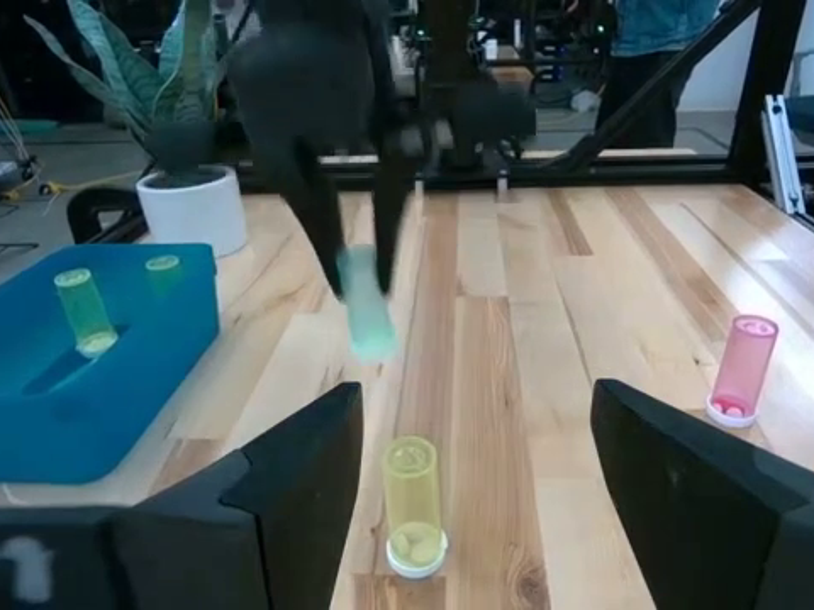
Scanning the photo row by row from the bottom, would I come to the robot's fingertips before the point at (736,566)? No.
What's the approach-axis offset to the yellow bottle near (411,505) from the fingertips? Close to 8.8 centimeters.
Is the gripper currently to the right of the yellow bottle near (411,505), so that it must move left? yes
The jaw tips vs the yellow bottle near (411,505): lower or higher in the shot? In the shot, the jaw tips appear higher than the yellow bottle near (411,505).
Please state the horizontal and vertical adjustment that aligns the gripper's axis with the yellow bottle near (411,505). Move 2.0 centimeters left and 9.7 centimeters down.
